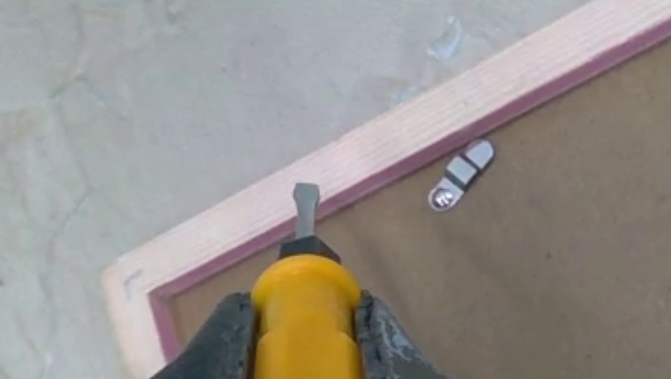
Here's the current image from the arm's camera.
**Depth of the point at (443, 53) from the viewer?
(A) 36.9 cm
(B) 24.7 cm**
B

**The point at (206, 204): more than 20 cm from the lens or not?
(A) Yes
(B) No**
A

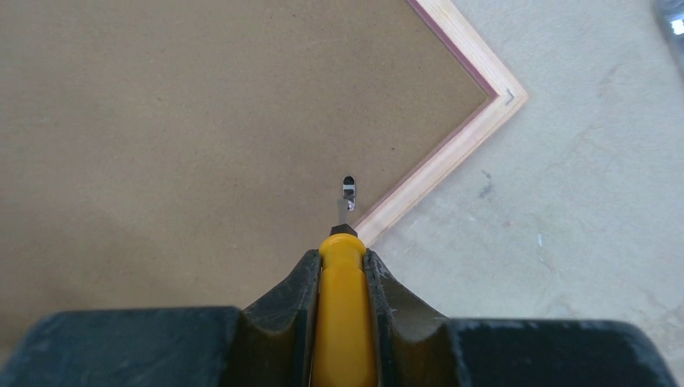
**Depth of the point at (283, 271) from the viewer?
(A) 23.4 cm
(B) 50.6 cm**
A

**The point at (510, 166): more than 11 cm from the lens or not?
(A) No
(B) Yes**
B

